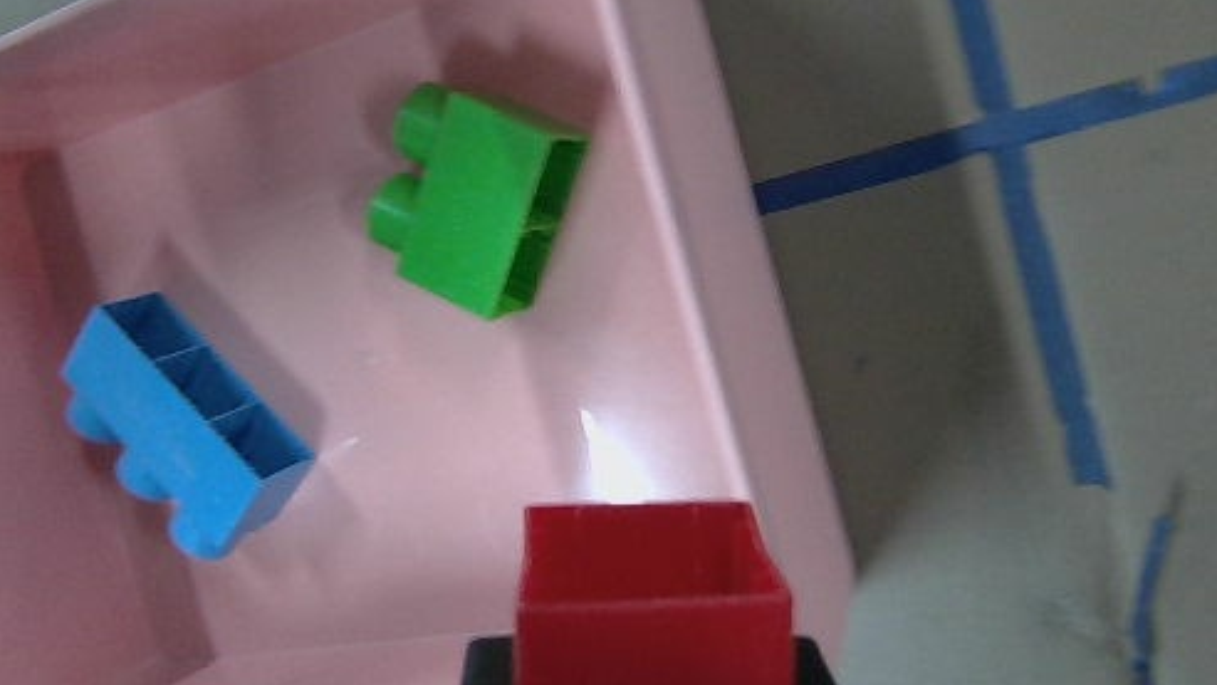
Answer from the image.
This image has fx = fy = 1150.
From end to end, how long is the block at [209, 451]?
Probably 99mm.

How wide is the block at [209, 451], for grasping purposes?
Just about 59mm.

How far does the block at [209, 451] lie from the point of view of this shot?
Maybe 417mm.

